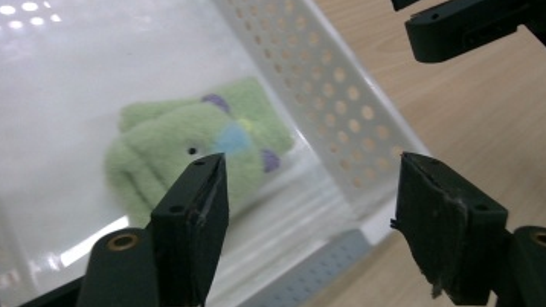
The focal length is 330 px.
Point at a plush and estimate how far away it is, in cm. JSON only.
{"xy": [179, 130], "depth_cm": 16.9}
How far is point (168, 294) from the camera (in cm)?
7.2
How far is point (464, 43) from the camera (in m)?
0.142
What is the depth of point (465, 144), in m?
0.316
